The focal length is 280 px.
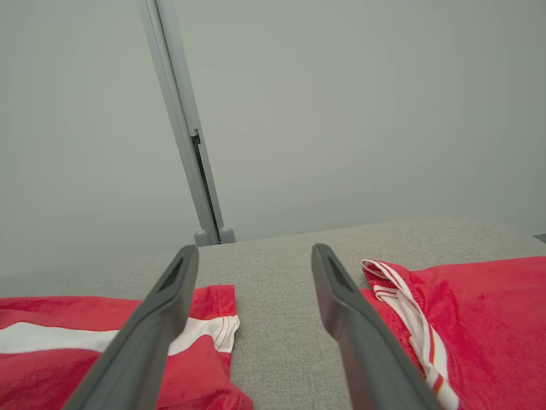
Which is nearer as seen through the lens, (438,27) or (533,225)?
(438,27)

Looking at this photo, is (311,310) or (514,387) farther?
(311,310)

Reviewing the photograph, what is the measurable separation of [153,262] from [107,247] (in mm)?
492

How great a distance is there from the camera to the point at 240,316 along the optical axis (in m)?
0.284

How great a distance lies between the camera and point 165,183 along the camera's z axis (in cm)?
73.9

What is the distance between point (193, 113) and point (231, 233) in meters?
0.325

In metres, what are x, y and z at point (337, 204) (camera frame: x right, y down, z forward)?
(0.169, -0.001, 0.763)

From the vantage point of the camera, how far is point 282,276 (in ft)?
1.124

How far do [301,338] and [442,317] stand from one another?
0.114 metres

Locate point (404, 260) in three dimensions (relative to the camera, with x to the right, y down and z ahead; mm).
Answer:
(149, 64, 326)

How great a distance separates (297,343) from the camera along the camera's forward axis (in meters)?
0.239

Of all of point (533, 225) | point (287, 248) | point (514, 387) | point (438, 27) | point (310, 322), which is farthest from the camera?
point (533, 225)

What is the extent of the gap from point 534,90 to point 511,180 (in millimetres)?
214

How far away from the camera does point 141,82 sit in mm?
674

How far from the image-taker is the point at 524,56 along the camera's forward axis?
68.0 cm

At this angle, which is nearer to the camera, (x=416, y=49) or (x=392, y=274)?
(x=392, y=274)

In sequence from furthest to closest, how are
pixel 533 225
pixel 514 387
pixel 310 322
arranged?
1. pixel 533 225
2. pixel 310 322
3. pixel 514 387

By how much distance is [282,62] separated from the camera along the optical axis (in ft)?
2.200

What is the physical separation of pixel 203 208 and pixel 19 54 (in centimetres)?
57.1

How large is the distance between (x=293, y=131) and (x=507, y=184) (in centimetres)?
57.4

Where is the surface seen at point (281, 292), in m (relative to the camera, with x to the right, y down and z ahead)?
(0.010, 0.099, 0.311)

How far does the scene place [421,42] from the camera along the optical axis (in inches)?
26.30

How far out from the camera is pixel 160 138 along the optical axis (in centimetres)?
70.9
